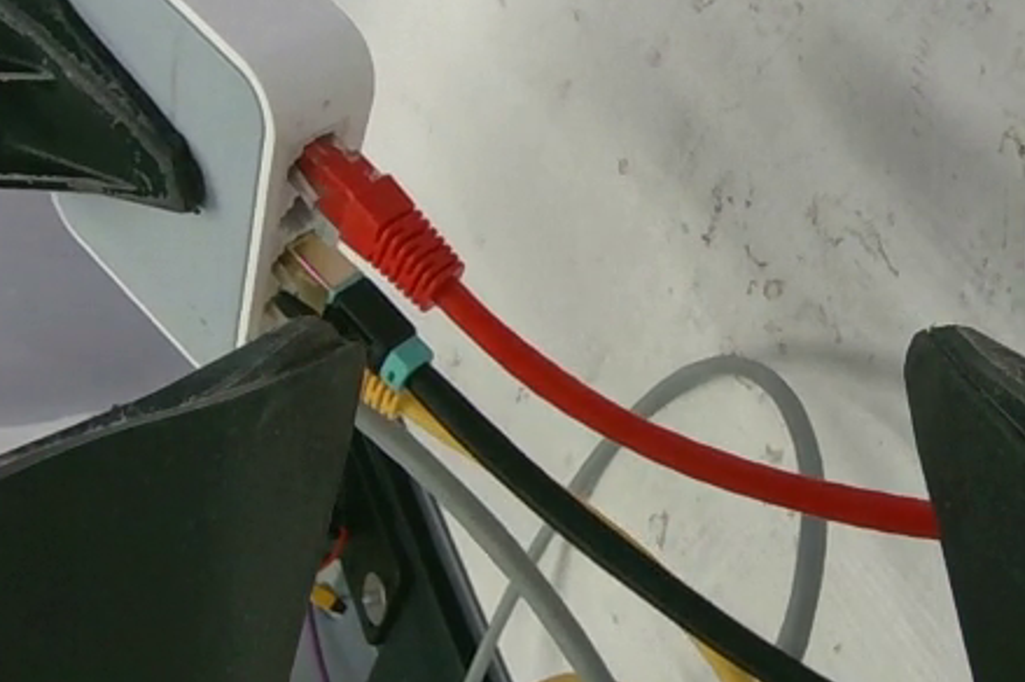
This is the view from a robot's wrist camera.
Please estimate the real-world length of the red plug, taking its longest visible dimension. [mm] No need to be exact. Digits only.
35

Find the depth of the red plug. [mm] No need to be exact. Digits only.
173

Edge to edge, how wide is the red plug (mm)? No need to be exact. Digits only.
14

